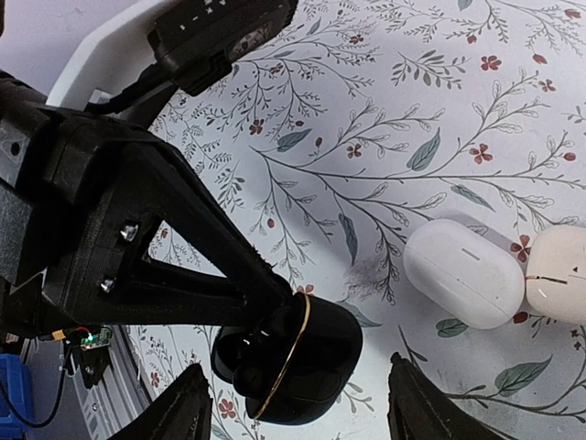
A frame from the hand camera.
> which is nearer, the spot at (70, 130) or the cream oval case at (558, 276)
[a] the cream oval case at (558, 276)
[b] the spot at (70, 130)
b
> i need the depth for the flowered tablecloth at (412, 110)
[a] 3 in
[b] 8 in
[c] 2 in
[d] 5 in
b
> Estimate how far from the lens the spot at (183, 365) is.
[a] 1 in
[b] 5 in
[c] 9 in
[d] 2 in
c
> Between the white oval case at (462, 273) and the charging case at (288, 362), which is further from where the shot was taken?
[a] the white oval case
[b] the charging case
a
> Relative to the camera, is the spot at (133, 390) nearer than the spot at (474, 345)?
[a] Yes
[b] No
b
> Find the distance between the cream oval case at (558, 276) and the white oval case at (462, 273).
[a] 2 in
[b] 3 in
a
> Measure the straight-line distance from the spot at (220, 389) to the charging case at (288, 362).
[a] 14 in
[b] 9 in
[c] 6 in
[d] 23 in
c
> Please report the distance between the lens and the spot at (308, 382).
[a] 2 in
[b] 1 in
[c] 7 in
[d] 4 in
d
